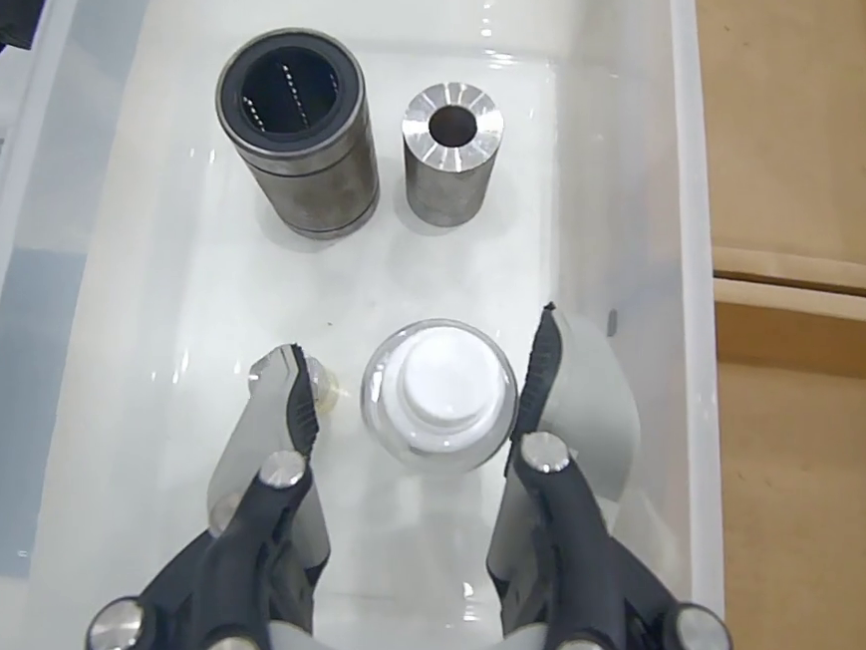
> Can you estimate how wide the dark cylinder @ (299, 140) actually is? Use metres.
0.047 metres
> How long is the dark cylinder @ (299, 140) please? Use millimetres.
79 millimetres
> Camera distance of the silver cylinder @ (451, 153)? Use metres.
0.177 metres
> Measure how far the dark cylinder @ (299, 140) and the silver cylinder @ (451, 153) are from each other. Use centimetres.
5.5 centimetres
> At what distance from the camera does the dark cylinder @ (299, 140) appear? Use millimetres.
158 millimetres
